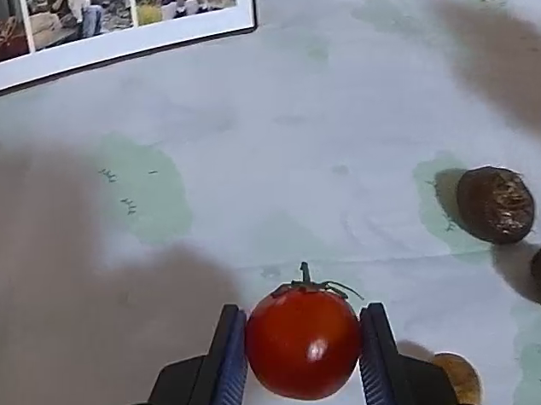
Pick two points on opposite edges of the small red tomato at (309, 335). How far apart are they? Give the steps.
Physical size ≈ 2.8 cm
Edge pixels: (259, 380), (347, 303)
Size in the image = √((347 - 259)² + (380 - 303)²) = 117 px
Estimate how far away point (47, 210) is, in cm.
21.8
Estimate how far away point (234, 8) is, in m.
0.33
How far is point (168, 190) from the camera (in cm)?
23.5
